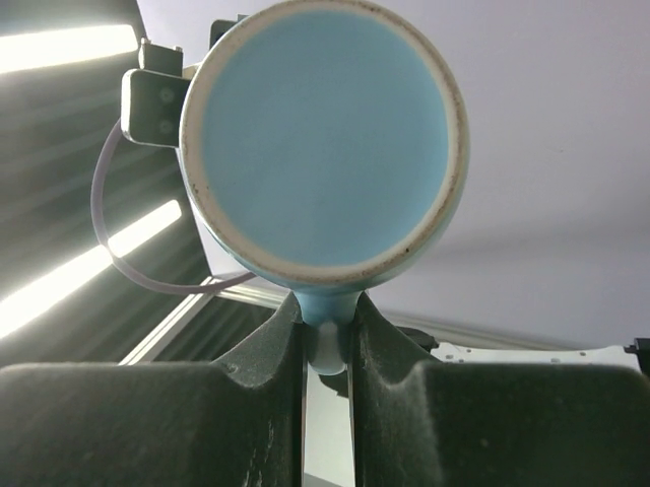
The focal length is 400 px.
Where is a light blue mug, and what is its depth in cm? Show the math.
Location: (326, 139)
Edge pixels: (235, 27), (414, 259)
Apparent size = √((414 - 235)² + (259 - 27)²) = 293 px
Real size ≈ 6.2 cm
Distance = focal length · real size / apparent size = 400 · 6.2 / 293 = 8.5 cm
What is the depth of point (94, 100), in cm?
187.3
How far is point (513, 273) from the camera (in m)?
0.677
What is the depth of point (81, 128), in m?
1.848
